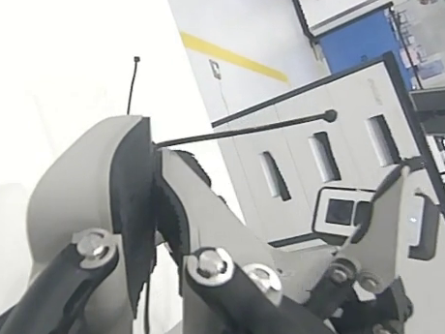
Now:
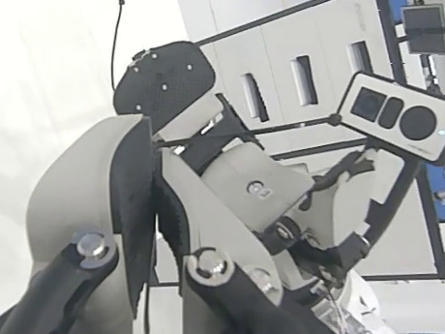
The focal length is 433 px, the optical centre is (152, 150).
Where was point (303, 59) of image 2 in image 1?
[321, 135]
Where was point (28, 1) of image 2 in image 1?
[44, 54]
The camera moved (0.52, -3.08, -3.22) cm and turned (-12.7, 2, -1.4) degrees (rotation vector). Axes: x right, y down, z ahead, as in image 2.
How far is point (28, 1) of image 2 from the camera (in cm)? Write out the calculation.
Match in image 1: (44, 54)
Lens distortion: small
With the camera's turn undone = (44, 54) rotated by (12.7, -2, 1.4) degrees = (22, -58)
Shift in y = -58 − 1 = -59 px
Pixels from centre = -58 − 150 = -208 px
Depth = (focal length × move down − pixels from centre × move ahead) ÷ shift = (433 × (-3.08) − (-208) × (-3.22)) ÷ (-59) = (-1333.64 − 669.76) ÷ (-59) = -2003.4 ÷ (-59) = 34.0 cm
